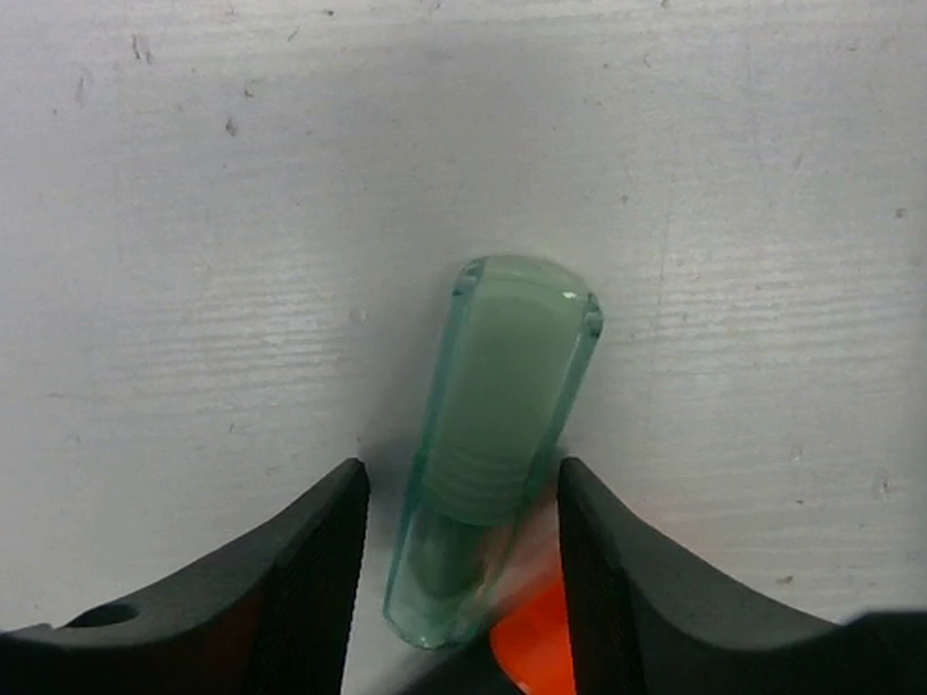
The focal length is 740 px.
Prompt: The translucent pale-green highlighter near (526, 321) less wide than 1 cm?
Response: No

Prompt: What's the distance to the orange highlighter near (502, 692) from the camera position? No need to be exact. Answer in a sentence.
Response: The camera is separated from the orange highlighter near (502, 692) by 15 cm.

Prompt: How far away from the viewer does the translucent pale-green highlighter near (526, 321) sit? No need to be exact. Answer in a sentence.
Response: From the lens, the translucent pale-green highlighter near (526, 321) is about 14 cm away.

